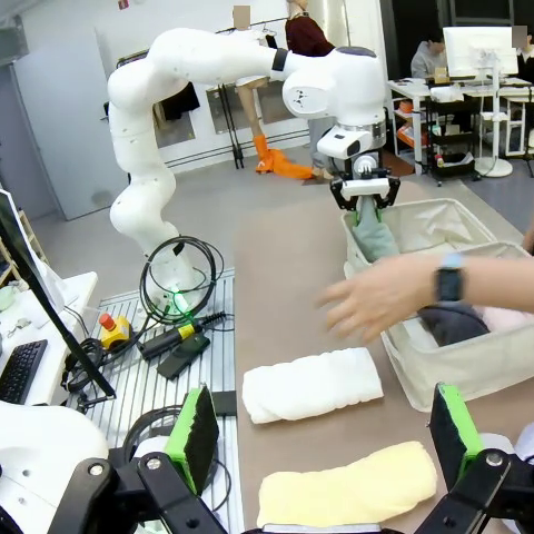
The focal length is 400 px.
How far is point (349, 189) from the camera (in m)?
0.666
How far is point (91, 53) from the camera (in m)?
3.089
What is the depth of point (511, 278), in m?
0.437
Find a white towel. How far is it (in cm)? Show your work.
Location: (310, 386)
Opposite edges: (244, 401), (376, 371)
Size in the image = sqrt((376 - 244)^2 + (401 - 371)^2) = 135 px
True size: about 21.2 cm
Depth = focal length * true size / size in the image = 400 * 21.2 / 135 = 62.8 cm
